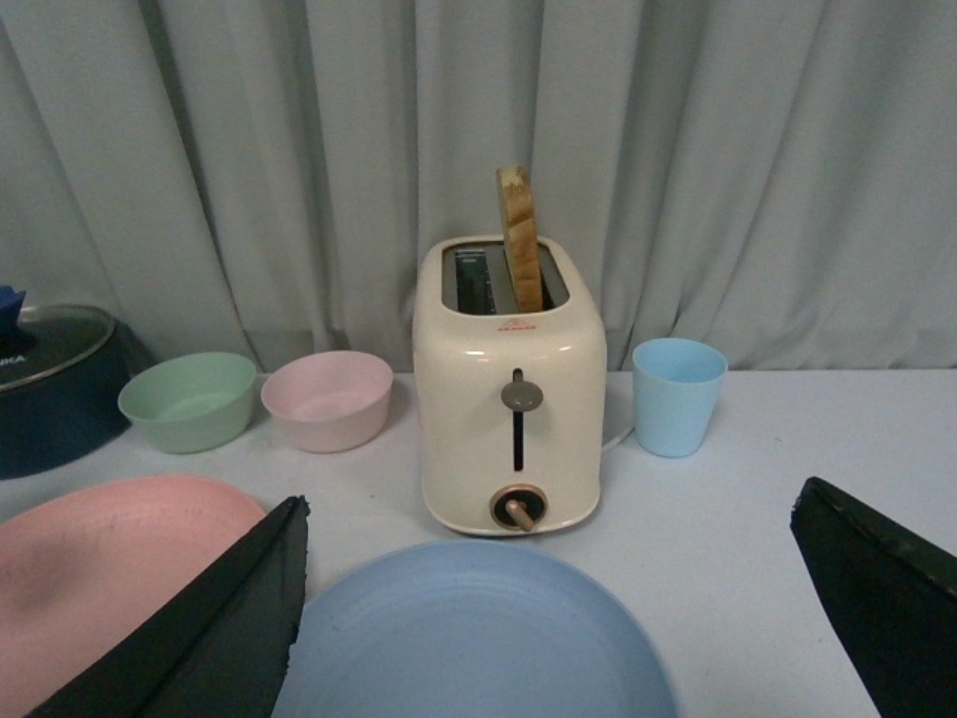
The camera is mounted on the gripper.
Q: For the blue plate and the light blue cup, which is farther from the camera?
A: The light blue cup.
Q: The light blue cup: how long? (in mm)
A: 101 mm.
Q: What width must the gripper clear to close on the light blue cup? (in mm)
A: 65 mm.
